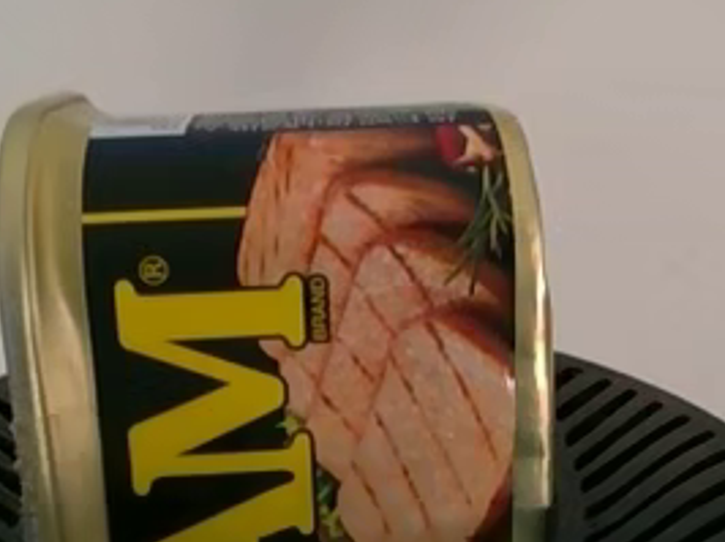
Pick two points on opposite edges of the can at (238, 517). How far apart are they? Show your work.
Physical size ≈ 4.7 cm
Edge pixels: (34, 541), (548, 481)
Size in pixels = sqrt((548 - 34)^2 + (541 - 481)^2) = 517 px
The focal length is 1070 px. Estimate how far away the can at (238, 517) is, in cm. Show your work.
Depth = focal length * physical size / size in pixels = 1070 * 4.7 / 517 = 9.7 cm
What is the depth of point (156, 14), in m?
0.283
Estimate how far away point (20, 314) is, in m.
0.092
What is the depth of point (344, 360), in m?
0.096
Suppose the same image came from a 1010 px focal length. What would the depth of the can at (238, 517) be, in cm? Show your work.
Depth = focal length * physical size / size in pixels = 1010 * 4.7 / 517 = 9.2 cm
